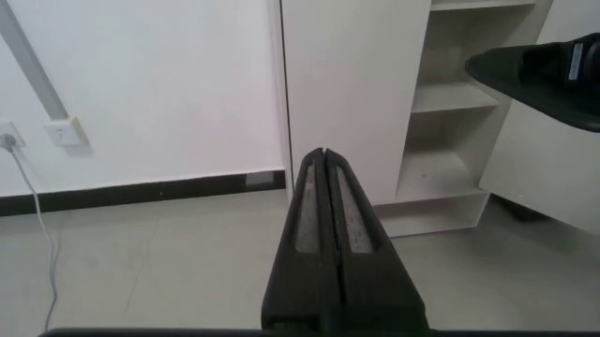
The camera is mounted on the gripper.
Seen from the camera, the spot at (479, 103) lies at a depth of 61cm.
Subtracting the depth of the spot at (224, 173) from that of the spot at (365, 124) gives -27cm.
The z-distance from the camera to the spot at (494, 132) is 61cm.
